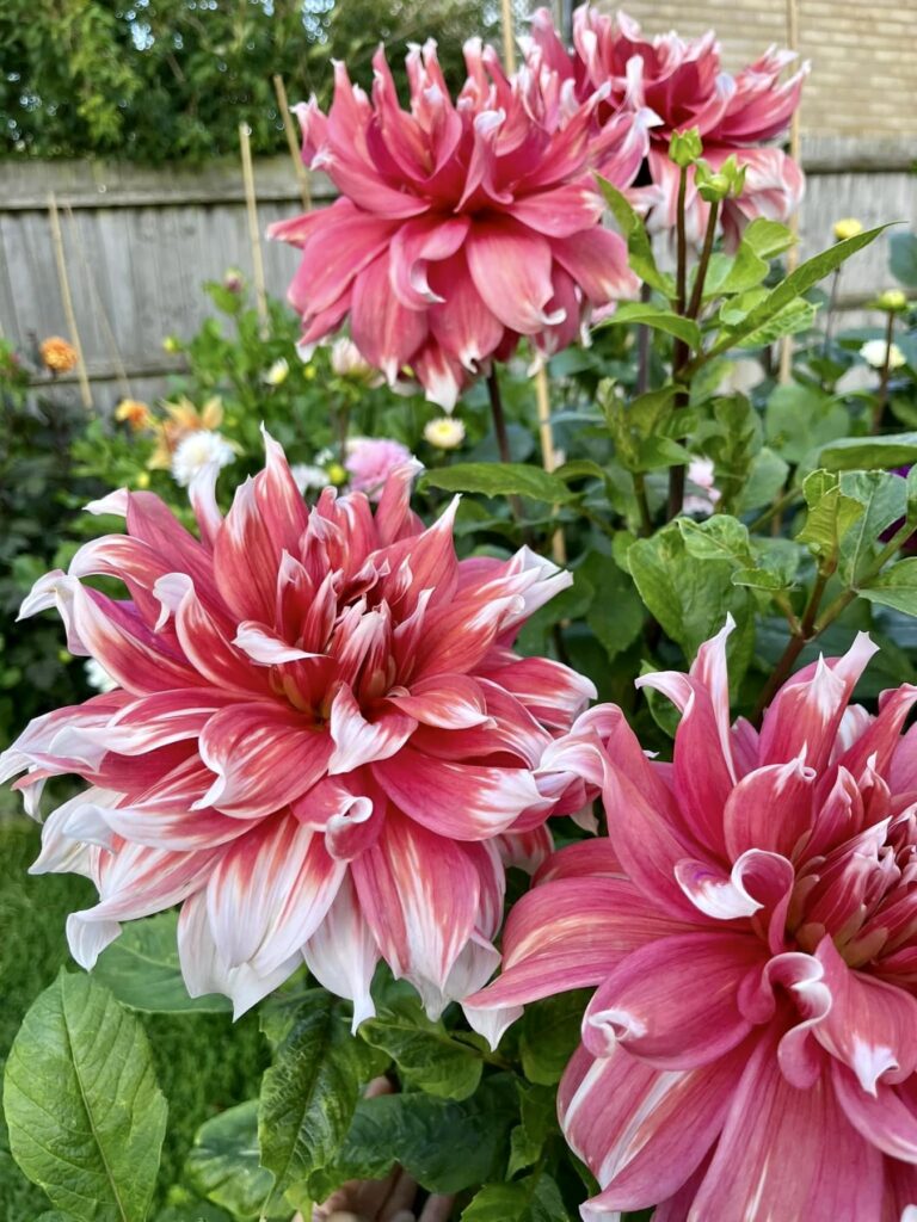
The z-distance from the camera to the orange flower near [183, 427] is 141.1 cm.
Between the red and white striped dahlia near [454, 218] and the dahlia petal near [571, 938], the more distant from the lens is the red and white striped dahlia.
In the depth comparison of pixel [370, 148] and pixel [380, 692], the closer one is pixel [380, 692].
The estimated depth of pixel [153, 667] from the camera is 57.3 cm.
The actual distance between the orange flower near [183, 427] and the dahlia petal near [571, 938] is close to 99.4 cm.
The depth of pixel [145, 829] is 52.1 cm.
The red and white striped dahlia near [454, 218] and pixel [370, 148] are 5.9 cm apart.
